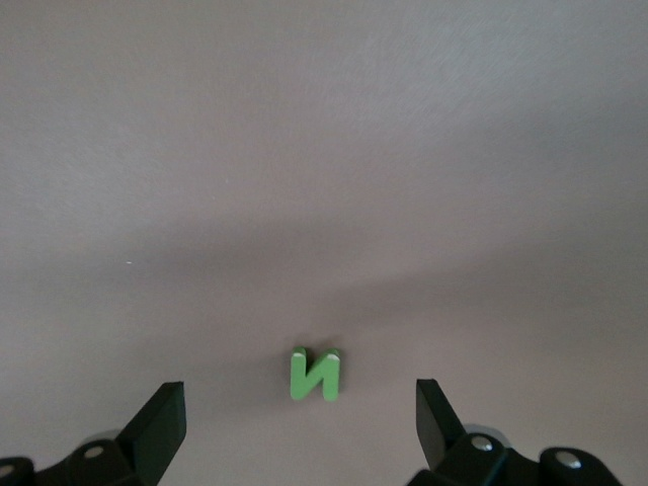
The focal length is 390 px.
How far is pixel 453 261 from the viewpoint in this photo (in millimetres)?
235

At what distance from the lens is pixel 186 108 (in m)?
0.215

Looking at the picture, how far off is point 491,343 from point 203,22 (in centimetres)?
25.1

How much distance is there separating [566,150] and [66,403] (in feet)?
1.139

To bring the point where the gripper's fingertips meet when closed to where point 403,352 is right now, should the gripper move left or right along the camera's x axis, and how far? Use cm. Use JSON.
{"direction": "right", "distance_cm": 6.0}

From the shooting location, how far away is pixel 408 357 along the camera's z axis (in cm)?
24.9

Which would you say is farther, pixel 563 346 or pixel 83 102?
pixel 563 346

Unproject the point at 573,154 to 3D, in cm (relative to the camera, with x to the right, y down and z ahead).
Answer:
(14.1, -5.2, 22.2)

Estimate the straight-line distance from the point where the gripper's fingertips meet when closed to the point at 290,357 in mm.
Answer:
86

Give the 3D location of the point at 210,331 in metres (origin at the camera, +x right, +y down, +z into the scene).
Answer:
(-0.073, 0.054, 0.244)

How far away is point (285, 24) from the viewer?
0.677 feet

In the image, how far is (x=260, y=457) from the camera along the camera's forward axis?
0.264 metres

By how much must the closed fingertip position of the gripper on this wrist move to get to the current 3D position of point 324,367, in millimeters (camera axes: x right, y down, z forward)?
(10, 16, 77)

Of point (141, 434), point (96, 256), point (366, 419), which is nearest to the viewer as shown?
point (141, 434)

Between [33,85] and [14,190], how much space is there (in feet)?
0.200

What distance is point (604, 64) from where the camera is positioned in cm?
21.2

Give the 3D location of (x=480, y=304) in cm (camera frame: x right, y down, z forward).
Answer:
(9.5, 3.7, 24.1)

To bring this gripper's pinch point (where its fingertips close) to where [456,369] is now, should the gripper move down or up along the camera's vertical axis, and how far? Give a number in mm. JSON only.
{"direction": "down", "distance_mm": 20}

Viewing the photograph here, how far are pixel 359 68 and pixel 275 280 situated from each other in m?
0.130

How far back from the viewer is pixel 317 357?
248 mm

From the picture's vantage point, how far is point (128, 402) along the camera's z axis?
0.835 feet

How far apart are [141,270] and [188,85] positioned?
11.1 cm

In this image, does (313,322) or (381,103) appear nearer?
(381,103)

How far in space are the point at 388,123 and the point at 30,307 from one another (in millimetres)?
243

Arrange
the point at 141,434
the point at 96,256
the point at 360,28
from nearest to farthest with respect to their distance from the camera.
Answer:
the point at 141,434 < the point at 360,28 < the point at 96,256

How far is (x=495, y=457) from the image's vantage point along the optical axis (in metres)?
0.098

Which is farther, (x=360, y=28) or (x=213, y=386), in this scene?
(x=213, y=386)
